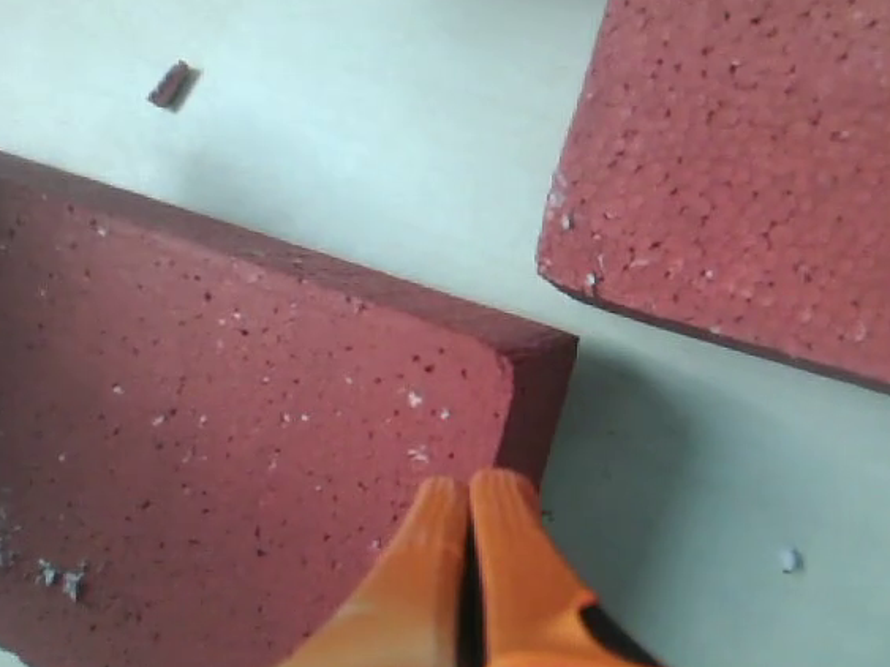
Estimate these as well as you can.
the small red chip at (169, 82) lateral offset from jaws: Left 10.1 centimetres
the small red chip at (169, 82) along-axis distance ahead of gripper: 17.5 centimetres
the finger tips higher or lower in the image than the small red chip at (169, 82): Lower
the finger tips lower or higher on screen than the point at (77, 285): Lower
